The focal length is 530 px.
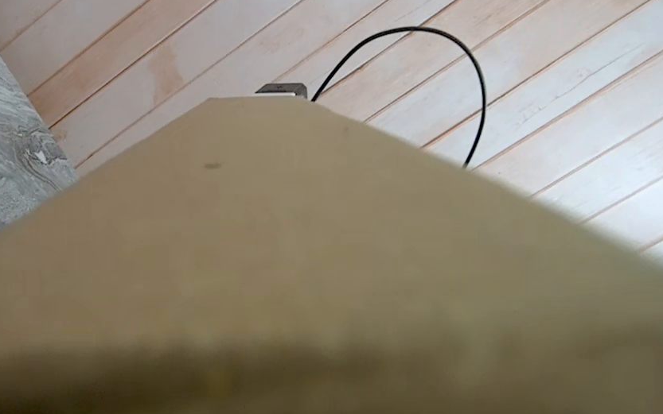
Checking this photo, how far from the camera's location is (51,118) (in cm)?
72.8

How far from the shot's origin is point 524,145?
0.850m

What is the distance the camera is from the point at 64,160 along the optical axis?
0.667 m

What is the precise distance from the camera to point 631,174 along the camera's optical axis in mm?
885

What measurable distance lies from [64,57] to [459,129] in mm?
580

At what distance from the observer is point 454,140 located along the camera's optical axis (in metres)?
0.833

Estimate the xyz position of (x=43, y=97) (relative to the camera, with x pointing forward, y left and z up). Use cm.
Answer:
(72.0, 42.8, 15.3)

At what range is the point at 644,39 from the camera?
0.838 m

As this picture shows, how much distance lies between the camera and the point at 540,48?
0.821 metres

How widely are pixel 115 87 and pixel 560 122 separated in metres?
0.637

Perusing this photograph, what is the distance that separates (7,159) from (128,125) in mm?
237

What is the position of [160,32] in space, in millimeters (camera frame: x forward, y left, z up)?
(731, 247, 234)

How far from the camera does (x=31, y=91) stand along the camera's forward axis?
2.344 ft

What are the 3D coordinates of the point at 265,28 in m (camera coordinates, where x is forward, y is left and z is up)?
(0.753, 0.099, 0.236)

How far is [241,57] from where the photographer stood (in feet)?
2.483
